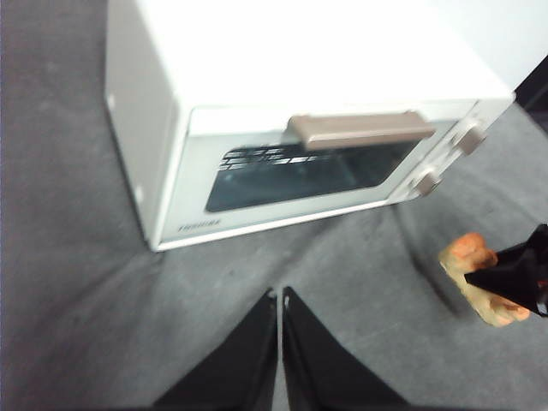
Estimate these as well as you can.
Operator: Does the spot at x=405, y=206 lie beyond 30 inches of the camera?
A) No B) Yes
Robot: A) No
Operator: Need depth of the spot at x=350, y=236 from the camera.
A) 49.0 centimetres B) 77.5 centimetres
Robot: A) 49.0 centimetres
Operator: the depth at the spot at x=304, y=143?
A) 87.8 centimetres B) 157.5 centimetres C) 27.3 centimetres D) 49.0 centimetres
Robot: C) 27.3 centimetres
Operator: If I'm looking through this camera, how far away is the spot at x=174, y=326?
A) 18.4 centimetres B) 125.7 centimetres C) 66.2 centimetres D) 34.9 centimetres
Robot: D) 34.9 centimetres
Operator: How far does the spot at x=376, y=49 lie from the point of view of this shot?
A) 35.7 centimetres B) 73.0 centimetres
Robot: A) 35.7 centimetres
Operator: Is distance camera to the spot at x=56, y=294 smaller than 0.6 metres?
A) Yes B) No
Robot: A) Yes
